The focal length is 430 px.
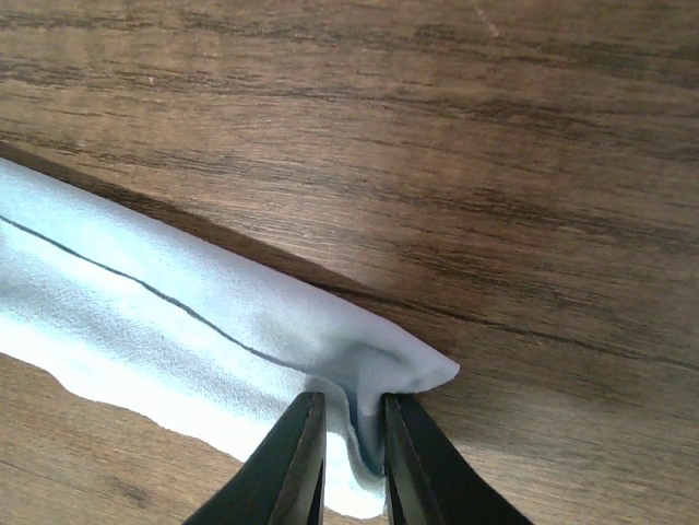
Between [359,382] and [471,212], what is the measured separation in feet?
0.135

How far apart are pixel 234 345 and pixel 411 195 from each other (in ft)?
0.168

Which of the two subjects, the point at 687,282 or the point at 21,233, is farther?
the point at 21,233

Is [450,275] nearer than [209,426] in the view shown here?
Yes

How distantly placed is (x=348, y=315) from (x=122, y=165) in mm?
57

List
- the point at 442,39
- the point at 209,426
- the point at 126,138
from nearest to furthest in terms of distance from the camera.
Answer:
the point at 442,39 < the point at 126,138 < the point at 209,426

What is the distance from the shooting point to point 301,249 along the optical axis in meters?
0.086

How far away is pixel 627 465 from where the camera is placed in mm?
87

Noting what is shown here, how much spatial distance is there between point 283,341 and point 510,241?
5.0cm

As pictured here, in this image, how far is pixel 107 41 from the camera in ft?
0.258

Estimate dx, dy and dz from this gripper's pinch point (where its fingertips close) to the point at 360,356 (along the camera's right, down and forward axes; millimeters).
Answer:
(1, -15, -8)

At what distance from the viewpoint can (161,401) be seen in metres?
0.107

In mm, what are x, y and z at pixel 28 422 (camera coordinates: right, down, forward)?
(-102, 51, 135)

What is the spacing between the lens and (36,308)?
4.09 inches

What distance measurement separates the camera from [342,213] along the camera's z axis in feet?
0.264

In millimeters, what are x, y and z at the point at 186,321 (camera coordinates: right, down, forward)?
(-37, 13, 96)

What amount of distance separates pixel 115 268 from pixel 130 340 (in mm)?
18

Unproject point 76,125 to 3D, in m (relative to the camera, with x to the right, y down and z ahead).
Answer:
(-0.056, -0.028, 0.087)

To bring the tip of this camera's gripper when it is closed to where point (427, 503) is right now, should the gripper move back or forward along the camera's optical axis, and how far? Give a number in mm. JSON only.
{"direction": "back", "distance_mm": 37}

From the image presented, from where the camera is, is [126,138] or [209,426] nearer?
[126,138]

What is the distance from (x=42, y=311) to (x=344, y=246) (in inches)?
3.10

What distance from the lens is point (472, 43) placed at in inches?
2.54

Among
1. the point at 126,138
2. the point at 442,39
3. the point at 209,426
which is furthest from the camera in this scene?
the point at 209,426

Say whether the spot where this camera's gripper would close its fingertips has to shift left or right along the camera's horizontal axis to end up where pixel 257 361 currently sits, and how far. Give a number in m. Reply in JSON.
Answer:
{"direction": "left", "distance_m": 0.022}

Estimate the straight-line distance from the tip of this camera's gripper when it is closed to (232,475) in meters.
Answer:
0.050

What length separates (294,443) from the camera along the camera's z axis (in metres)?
0.069

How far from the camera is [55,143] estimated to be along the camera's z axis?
0.297ft
